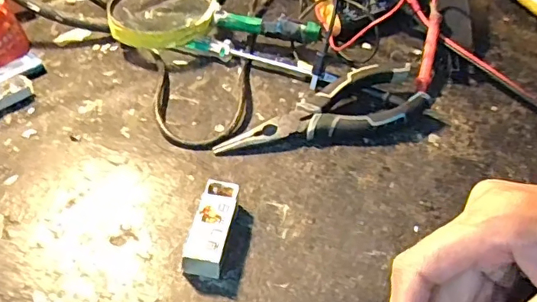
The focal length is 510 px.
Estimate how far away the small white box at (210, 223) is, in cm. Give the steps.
Opposite edges: (220, 180), (196, 277)
Actual size ≈ 6.1 cm
Size in pixels = √((220 − 196)² + (277 − 180)²) = 100 px
Depth = focal length × actual size / size in pixels = 510 × 6.1 / 100 = 31.1 cm
